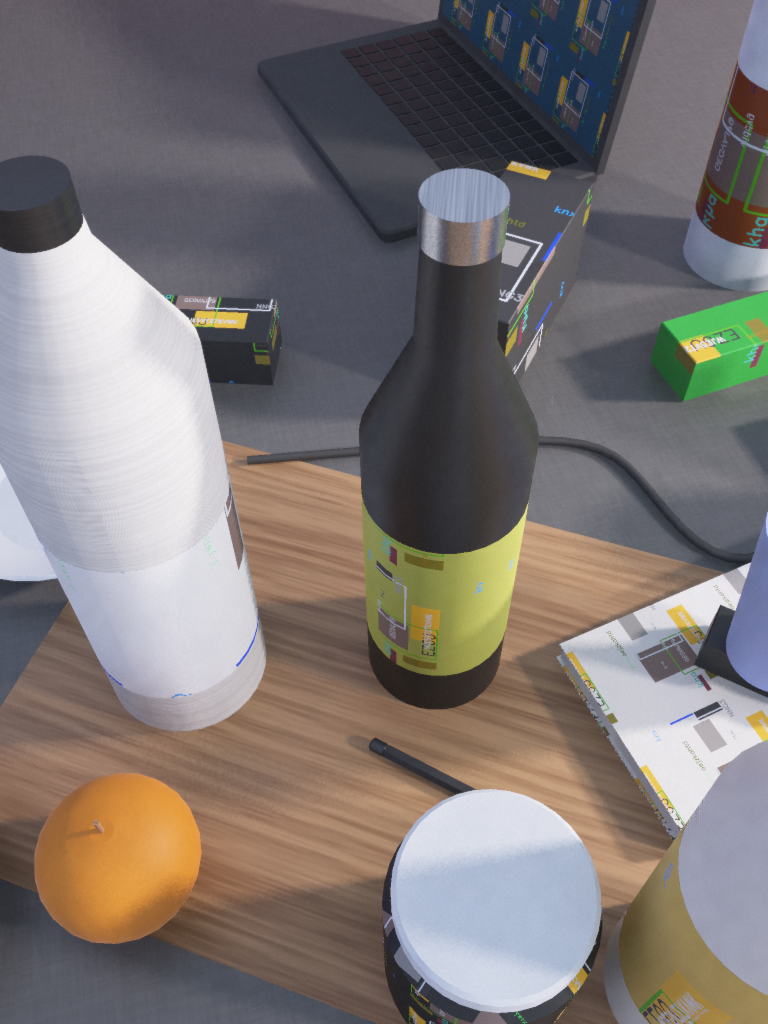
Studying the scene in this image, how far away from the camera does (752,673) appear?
488mm

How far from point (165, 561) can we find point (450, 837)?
0.530 feet

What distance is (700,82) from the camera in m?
0.930

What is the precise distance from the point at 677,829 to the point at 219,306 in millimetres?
445

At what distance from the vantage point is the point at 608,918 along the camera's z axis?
46.3 centimetres

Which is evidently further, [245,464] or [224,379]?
[224,379]

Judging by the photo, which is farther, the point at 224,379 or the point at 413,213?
the point at 413,213

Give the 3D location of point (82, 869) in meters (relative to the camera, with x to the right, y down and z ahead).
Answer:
(-0.130, 0.154, 0.414)

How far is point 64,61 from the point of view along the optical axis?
96.5cm

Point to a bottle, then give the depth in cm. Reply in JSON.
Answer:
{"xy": [447, 461], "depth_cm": 37.4}

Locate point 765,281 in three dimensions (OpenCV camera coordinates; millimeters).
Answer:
(292, -176, 735)

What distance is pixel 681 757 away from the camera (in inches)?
19.53

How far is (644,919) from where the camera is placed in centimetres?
37.4

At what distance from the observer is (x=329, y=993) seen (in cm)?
44.4

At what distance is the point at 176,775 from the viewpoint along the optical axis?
50.9cm

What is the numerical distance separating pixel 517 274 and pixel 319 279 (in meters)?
0.195

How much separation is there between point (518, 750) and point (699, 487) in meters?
0.224

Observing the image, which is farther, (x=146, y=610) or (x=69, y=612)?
(x=69, y=612)
